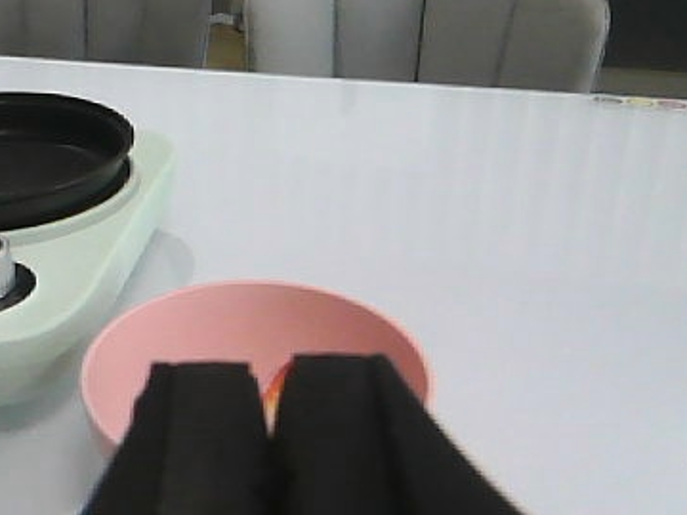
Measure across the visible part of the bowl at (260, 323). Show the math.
Real span ~ 13.5 cm
Opposite edges: (81, 378), (404, 329)
Span in the image = sqrt((404 - 81)**2 + (378 - 329)**2) = 327 px
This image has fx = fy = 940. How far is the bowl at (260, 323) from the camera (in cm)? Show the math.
Depth = focal length * real span / span in the image = 940 * 13.5 / 327 = 38.8 cm
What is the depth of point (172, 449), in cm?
9.3
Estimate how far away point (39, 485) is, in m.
0.381
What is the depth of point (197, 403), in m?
0.102
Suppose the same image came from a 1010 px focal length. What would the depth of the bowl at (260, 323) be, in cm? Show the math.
Depth = focal length * real span / span in the image = 1010 * 13.5 / 327 = 41.7 cm
